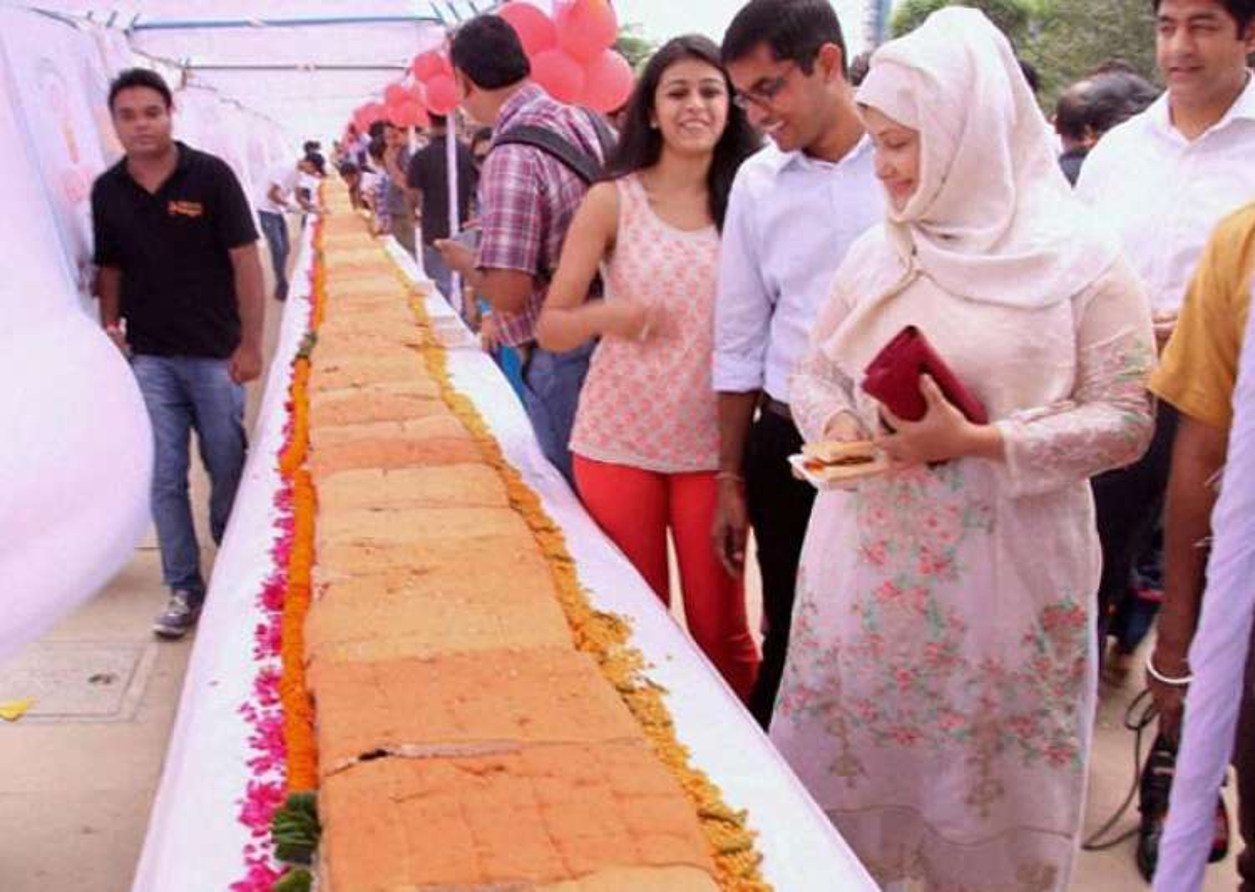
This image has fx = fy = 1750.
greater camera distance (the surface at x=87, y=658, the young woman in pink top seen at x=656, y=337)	the surface at x=87, y=658
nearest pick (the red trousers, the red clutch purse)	the red clutch purse
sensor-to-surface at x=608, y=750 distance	2.84 metres
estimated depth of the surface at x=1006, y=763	3.10 metres
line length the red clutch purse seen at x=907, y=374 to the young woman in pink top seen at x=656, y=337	0.95 metres
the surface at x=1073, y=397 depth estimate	2.96 metres
